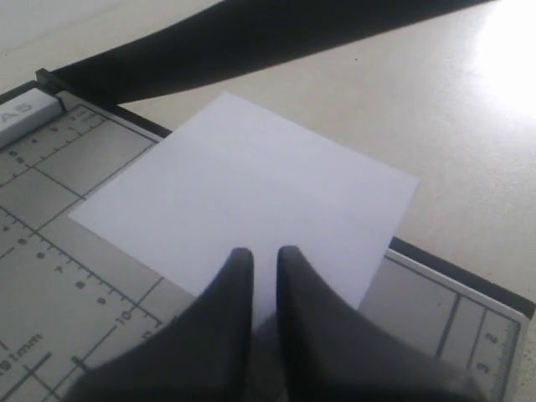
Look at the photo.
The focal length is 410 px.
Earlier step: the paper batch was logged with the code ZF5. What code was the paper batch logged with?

The paper batch was logged with the code ZF5.

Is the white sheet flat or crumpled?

The white sheet is lying flat.

Is the pointing axis of your fingers within 4cm of the raised blade @ x=252, y=43? Reply YES or NO.

NO.

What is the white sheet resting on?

The white sheet is resting on a grey board marked with ruler lines and numbers.

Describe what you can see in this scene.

A plain white sheet lies on a grey board with ruler markings, which looks like a paper trimmer, on a pale surface. A long dark bar stretches across the top of the view. Two dark, blurry gripper fingers are at the bottom, and bright light shines at the upper right.

